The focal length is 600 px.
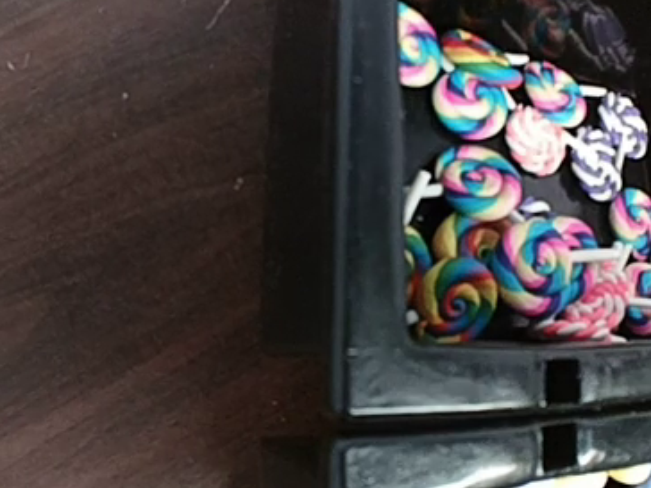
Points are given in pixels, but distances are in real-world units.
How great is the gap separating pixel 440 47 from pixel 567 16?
40 millimetres

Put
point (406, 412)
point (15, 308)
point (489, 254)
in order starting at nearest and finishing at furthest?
1. point (406, 412)
2. point (489, 254)
3. point (15, 308)

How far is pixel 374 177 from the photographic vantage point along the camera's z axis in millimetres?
74

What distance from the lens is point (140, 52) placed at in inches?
7.68

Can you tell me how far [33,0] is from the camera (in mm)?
189

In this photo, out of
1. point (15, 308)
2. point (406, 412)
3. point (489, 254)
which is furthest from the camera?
point (15, 308)

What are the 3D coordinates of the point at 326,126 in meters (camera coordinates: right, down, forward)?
(0.000, -0.015, 0.077)

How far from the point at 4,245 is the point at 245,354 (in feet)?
0.294

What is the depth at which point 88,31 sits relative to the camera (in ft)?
0.630

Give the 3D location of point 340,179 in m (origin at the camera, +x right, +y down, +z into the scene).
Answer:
(0.002, -0.008, 0.074)

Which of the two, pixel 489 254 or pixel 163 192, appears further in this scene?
pixel 163 192

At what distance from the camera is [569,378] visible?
0.081 m

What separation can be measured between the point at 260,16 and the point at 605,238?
0.142 metres

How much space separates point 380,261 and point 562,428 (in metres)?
0.037

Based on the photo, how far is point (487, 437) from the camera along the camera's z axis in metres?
0.074

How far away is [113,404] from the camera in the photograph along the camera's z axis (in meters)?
0.185

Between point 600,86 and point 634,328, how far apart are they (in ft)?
0.284

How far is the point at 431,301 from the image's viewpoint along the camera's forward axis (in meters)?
0.150

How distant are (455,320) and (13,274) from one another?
14.1 centimetres

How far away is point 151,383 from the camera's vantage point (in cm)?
18.8

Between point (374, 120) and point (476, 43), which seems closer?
point (374, 120)

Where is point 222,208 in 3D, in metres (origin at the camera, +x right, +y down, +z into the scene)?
(-0.034, -0.012, 0.197)

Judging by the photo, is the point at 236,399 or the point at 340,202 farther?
the point at 236,399
